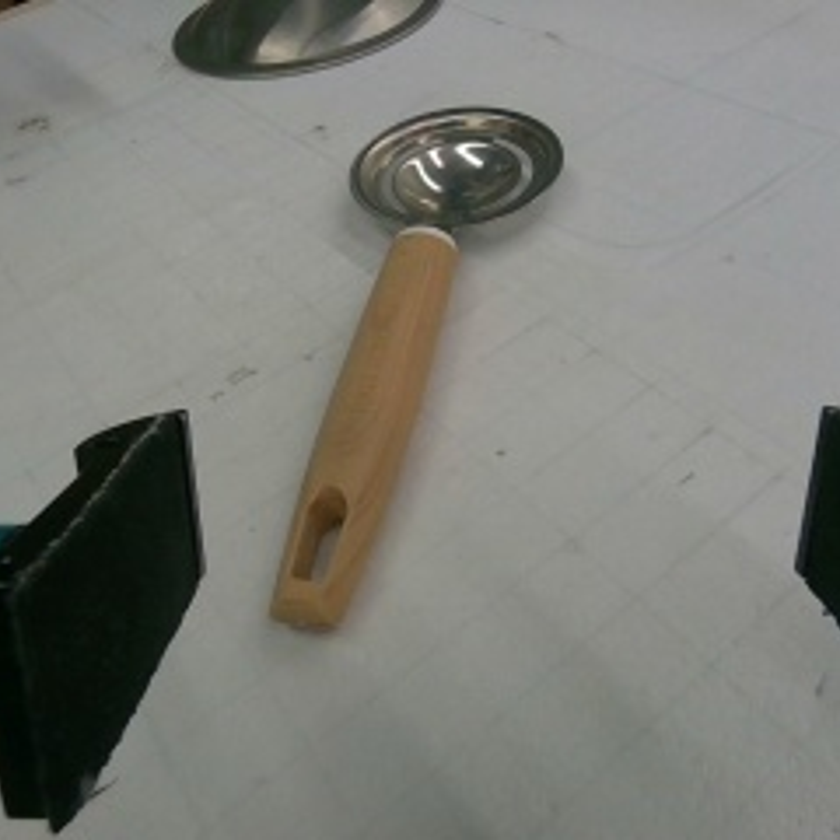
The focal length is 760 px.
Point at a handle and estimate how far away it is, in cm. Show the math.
Location: (355, 463)
Edges: (328, 415), (404, 440)
Apparent span = √((404 - 328)² + (440 - 415)²) = 80 px
Physical span ≈ 2.0 cm
Depth = focal length · physical span / apparent span = 760 · 2.0 / 80 = 19.0 cm
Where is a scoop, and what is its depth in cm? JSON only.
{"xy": [463, 162], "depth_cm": 27.4}
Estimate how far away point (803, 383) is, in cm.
19.1
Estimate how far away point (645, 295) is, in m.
0.22
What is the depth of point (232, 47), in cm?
38.5
